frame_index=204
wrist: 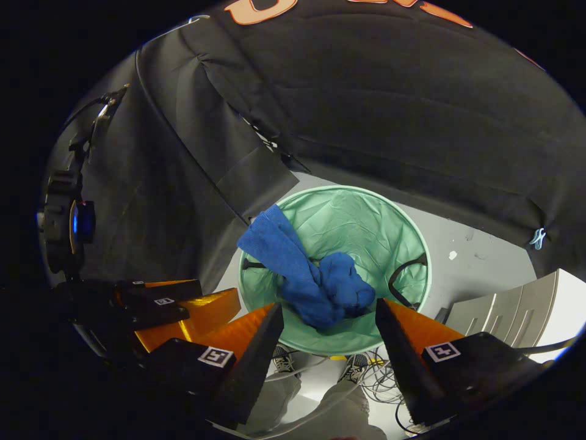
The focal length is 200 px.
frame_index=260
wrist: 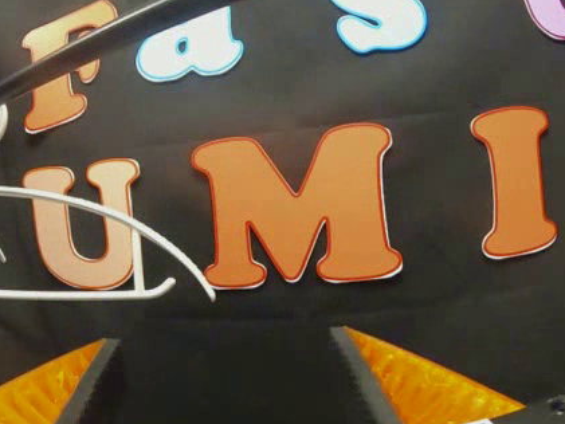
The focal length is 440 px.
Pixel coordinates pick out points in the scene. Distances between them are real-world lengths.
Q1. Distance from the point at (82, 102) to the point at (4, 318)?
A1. 25.0 in

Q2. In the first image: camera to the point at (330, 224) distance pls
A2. 19.4 in

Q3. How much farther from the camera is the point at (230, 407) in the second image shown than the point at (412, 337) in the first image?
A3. 29.7 in

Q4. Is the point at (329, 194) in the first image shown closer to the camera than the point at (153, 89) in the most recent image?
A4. yes

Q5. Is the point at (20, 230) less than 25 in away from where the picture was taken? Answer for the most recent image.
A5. no

